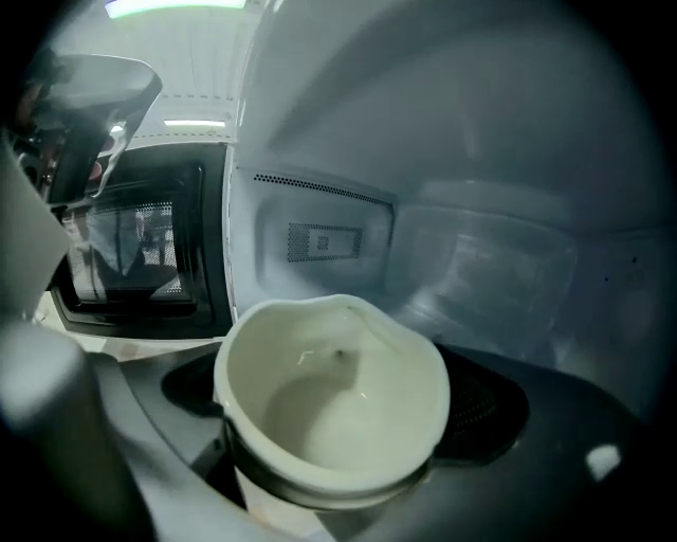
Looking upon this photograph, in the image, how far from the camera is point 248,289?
0.169 meters

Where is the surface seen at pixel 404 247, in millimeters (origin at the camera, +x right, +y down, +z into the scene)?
(118, -36, 266)

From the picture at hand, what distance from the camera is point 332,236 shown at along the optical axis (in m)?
0.245

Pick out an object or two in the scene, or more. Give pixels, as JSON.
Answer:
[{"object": "cream round ceramic cup", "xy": [330, 380]}]

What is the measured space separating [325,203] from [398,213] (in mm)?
139

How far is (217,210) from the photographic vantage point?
0.137 metres

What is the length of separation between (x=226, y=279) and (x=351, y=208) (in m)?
0.197

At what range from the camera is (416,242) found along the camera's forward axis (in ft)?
0.814

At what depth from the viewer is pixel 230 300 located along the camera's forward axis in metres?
0.170

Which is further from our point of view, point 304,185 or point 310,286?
point 310,286

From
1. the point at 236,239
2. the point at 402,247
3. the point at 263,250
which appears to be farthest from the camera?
the point at 402,247

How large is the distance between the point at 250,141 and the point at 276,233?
10.2 centimetres

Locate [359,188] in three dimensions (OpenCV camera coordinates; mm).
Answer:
(31, -113, 214)

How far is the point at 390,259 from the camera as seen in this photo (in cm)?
29.1

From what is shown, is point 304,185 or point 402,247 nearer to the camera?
point 304,185

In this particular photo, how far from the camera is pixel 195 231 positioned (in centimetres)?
13.4

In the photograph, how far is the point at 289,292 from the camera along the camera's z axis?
0.686 ft

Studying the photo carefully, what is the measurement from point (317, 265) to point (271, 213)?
0.106 meters
